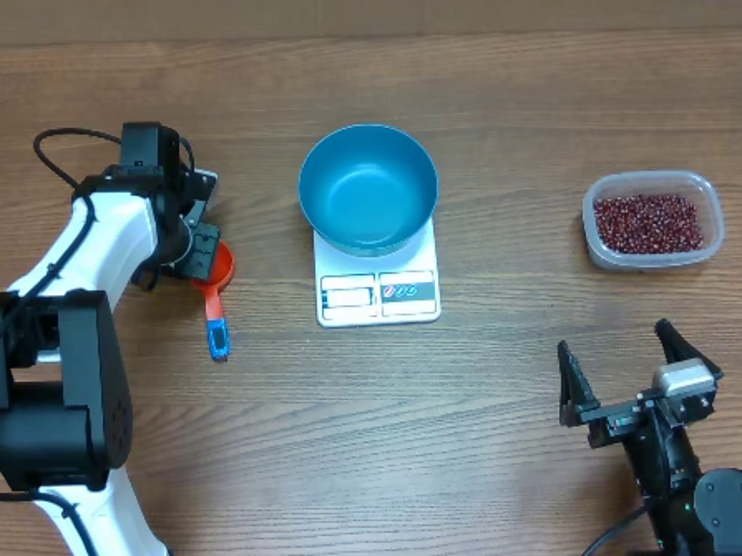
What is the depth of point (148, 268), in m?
0.86
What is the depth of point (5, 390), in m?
0.49
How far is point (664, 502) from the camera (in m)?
0.66
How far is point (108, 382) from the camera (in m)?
0.51
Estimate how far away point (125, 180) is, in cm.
68.7
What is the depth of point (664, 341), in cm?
74.6
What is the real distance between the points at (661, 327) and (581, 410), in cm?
13.5
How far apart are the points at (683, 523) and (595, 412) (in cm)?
11.7
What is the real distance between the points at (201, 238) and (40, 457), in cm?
40.2
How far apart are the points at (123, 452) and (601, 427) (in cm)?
41.4
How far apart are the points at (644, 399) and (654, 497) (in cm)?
8.6
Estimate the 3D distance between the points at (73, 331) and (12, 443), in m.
0.09
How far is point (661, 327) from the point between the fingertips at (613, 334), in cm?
4.8
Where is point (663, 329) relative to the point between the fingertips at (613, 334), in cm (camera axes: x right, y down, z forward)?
4.8, -0.5, -0.3
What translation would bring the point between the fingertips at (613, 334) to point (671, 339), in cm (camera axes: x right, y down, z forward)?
5.1, 0.4, -1.6
